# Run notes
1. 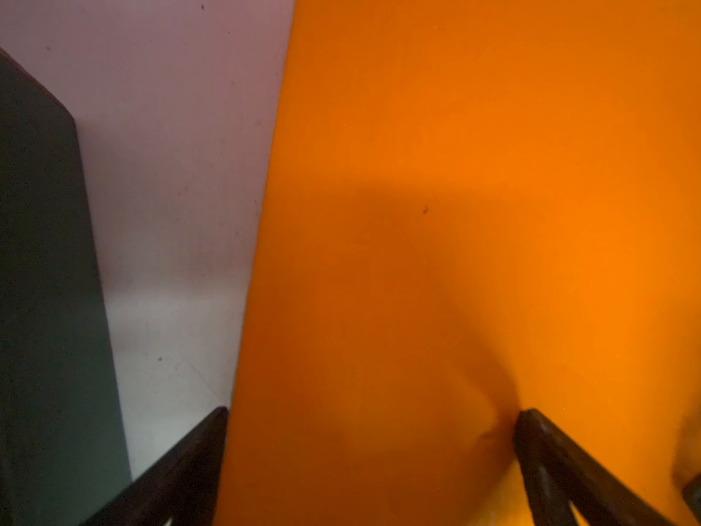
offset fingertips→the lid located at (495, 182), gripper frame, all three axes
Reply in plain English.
Roughly 3.8 centimetres to the right, 6.7 centimetres up and 2.8 centimetres forward.
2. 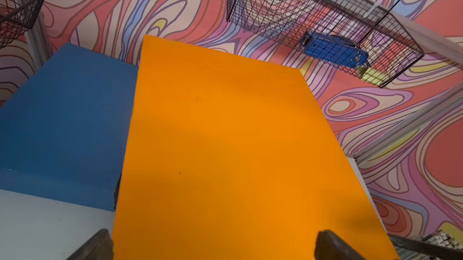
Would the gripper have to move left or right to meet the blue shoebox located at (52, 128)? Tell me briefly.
From what I can see, left.
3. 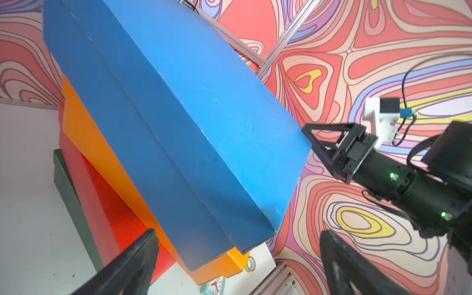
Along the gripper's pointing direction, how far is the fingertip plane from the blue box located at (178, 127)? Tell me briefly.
Estimated 4.5 centimetres.
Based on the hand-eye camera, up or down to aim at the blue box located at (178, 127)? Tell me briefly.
Up, as the camera sees it.
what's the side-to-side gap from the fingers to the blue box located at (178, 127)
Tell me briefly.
Roughly 4.0 centimetres to the left.
